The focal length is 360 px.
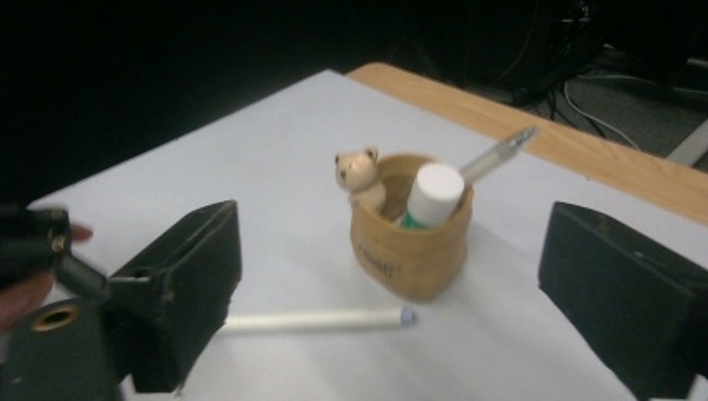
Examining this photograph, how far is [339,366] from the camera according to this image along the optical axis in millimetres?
230

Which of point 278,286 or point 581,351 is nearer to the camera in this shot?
point 581,351

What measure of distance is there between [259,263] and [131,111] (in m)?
0.517

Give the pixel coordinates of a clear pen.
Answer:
[501,152]

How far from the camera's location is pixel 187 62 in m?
0.685

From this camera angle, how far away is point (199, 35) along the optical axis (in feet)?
2.242

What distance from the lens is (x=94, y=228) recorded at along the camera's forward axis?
14.22 inches

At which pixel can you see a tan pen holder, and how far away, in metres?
[413,246], 0.212 metres

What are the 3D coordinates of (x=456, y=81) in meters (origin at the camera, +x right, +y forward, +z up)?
(0.443, 1.556, 0.511)

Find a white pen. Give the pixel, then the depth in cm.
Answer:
(323, 319), 24.4 cm

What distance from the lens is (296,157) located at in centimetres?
40.6

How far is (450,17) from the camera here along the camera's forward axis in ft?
4.510

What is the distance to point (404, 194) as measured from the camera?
10.53 inches

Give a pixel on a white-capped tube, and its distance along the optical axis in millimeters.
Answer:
[434,194], 186 millimeters

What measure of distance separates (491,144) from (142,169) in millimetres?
399

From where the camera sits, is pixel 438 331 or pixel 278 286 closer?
pixel 438 331

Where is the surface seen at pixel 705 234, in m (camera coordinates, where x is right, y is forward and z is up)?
(0.259, 0.266, -0.026)

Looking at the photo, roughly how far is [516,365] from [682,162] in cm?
134.4

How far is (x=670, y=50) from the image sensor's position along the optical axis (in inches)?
52.45

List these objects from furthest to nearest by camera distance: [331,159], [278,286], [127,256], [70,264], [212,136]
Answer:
[212,136], [331,159], [127,256], [278,286], [70,264]

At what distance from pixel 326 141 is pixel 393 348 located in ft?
0.840
